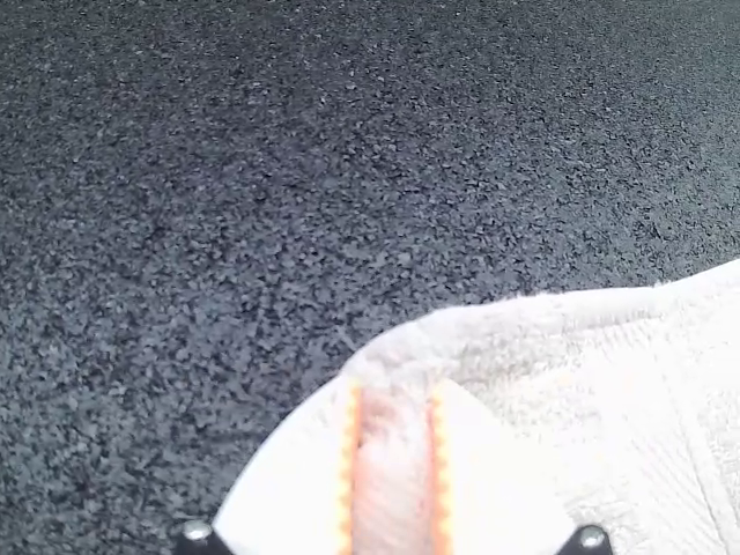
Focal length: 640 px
what is distance of the spot at pixel x=161, y=58 to the camera
Options: 6.4 centimeters | 23.7 centimeters | 15.3 centimeters | 9.9 centimeters
15.3 centimeters
Is the spot at pixel x=614, y=426 in excess of 20 centimeters from the lens?
Options: Yes | No
No
Using depth, how far is the spot at pixel x=95, y=254 from the spot at pixel x=161, y=58?
Options: 1.4 centimeters | 4.0 centimeters | 2.4 centimeters | 6.7 centimeters
6.7 centimeters
